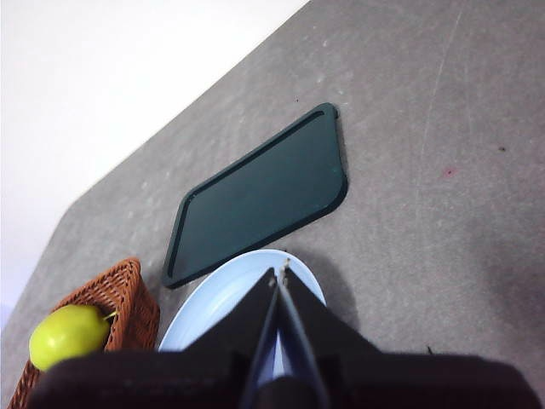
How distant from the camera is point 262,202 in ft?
1.389

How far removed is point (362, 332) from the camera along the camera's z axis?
0.879ft

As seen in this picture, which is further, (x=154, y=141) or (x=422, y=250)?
(x=154, y=141)

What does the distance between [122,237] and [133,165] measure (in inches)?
9.97

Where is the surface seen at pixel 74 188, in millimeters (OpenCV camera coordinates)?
(-545, -39, 1027)

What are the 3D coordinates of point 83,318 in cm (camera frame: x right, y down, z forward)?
(-22.8, 13.4, 44.9)

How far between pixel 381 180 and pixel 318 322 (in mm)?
258

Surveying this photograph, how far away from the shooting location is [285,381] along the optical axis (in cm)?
7.1

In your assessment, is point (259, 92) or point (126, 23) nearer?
point (259, 92)

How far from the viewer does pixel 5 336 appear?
0.811 metres

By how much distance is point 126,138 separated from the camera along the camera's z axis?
91.0 cm

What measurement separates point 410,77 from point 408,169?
11.6cm

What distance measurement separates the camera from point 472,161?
0.282 meters

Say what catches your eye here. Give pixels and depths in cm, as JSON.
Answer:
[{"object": "plate", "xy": [217, 300], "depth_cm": 38.0}]

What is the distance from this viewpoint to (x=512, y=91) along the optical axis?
29.2 cm

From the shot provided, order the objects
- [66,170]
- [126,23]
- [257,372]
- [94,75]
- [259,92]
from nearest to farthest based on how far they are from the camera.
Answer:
1. [257,372]
2. [259,92]
3. [126,23]
4. [94,75]
5. [66,170]

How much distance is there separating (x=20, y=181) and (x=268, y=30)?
2.501ft

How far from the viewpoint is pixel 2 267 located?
1059 millimetres
